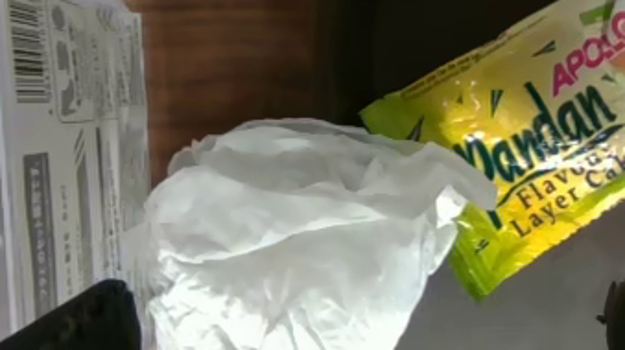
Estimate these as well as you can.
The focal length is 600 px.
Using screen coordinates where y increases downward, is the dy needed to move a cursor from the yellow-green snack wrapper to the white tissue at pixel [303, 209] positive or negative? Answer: positive
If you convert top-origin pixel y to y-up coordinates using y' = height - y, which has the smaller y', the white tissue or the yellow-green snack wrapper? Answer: the white tissue
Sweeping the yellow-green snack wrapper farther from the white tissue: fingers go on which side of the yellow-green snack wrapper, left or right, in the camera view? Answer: left
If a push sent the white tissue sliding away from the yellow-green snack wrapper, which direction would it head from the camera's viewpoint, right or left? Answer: left
